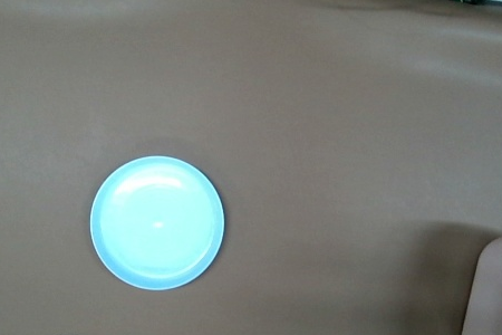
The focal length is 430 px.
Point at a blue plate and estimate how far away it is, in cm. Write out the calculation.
Position in the image: (158, 223)
Opposite edges: (89, 223), (225, 223)
Size in pixels = 225 - 89 = 136 px
True size ~ 18.9 cm
Distance = focal length * true size / size in pixels = 430 * 18.9 / 136 = 59.8 cm
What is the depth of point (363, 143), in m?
0.628
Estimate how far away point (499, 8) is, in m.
0.645
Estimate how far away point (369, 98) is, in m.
0.630
